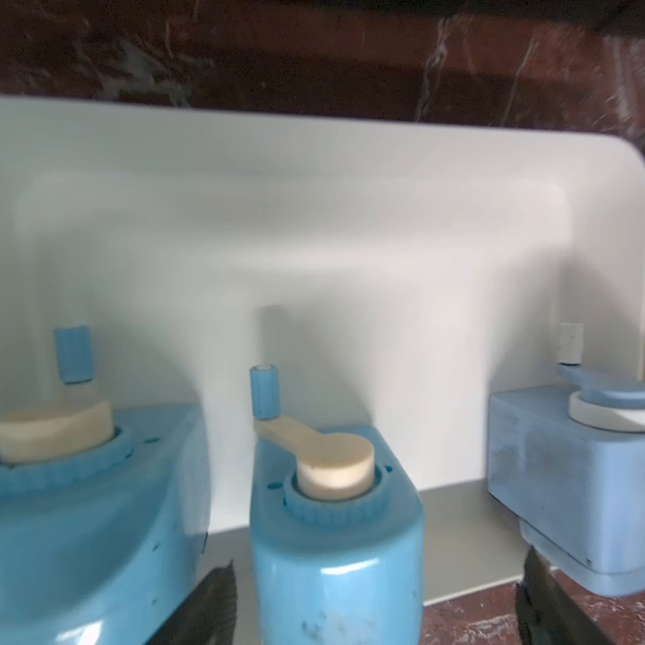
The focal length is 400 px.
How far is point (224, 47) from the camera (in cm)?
16.1
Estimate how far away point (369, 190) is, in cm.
18.2
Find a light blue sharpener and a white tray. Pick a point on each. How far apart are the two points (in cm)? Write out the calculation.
Light blue sharpener: at (338, 554), depth ≈ 11.2 cm
White tray: at (378, 256), depth ≈ 18.8 cm
Difference across the image ≈ 9.6 cm
Depth difference = 18.8 − 11.2 = 7.6 cm
Total distance = √(difference across the image² + depth difference²) = √(9.6² + 7.6²) = 12.2 cm
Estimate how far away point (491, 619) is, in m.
0.245
